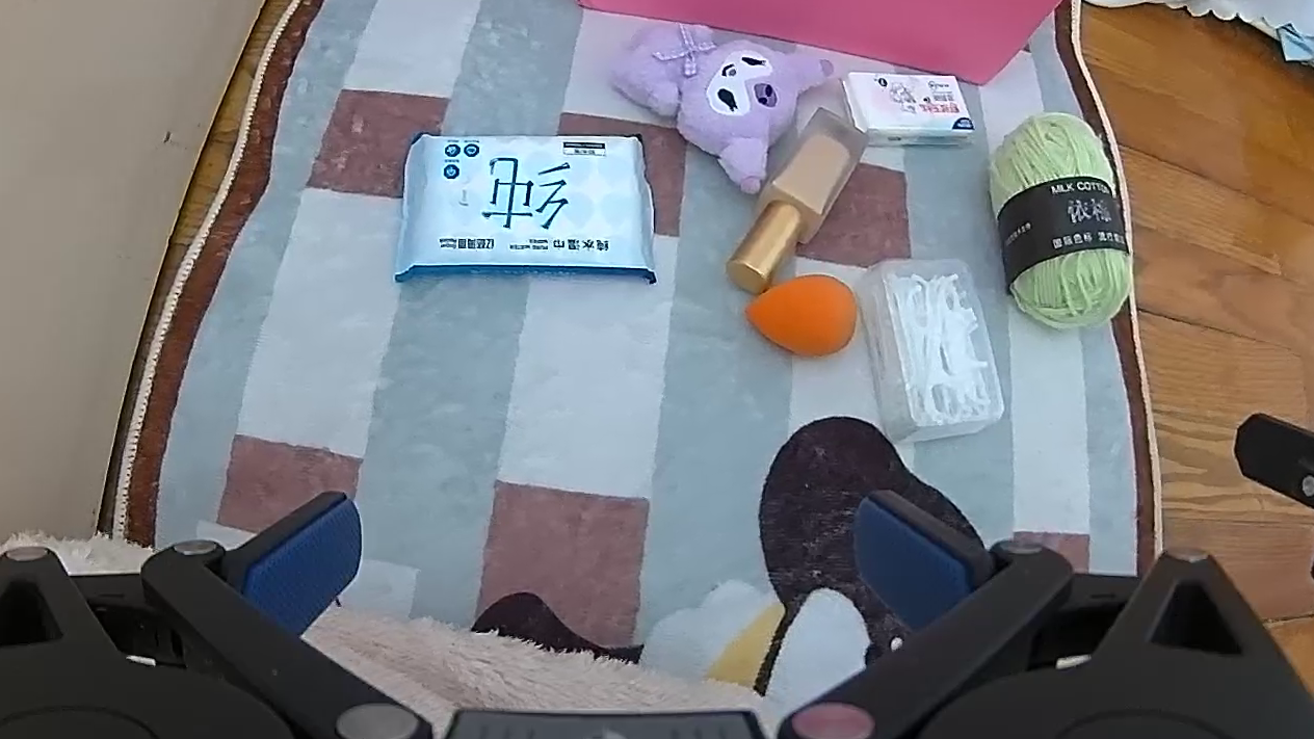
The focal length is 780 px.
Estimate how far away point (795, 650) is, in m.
0.302
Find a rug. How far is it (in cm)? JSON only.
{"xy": [425, 406], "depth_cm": 32.2}
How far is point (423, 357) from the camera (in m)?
0.330
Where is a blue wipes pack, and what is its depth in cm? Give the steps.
Pixel: (526, 207)
Edges: (402, 209), (653, 211)
Span in the image = √((653 − 402)² + (211 − 209)²) = 251 px
Physical span ≈ 11.7 cm
Distance from the camera = focal length × physical span ÷ span in the image = 780 × 11.7 ÷ 251 = 36.4 cm
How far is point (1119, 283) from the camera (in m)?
0.329
